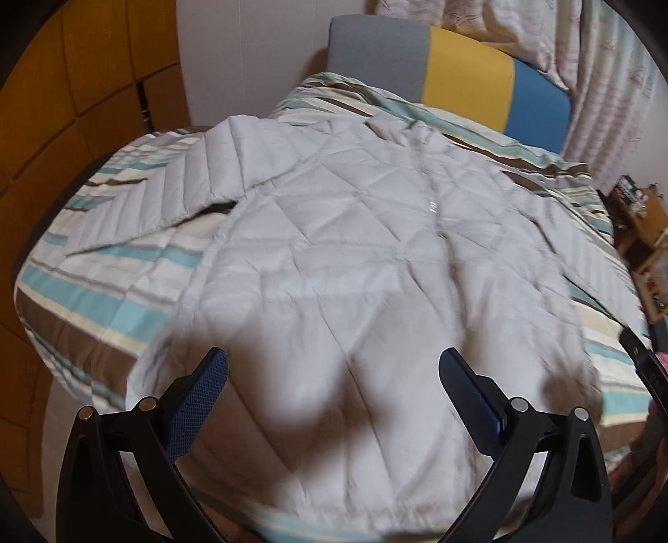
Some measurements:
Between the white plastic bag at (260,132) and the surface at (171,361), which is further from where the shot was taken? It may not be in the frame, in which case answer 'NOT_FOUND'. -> NOT_FOUND
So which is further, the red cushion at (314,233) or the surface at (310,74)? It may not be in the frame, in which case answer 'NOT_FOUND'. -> NOT_FOUND
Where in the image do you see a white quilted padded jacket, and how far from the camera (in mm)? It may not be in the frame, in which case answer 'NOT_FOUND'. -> (334,259), 248 mm
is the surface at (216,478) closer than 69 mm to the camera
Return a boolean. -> False
